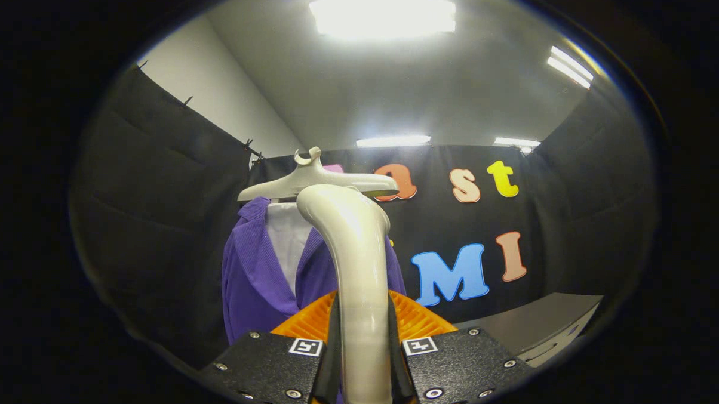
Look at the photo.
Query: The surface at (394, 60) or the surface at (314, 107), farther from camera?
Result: surface at (314, 107)
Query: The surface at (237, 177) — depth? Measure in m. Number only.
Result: 1.09
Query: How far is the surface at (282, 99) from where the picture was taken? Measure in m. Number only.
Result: 2.22
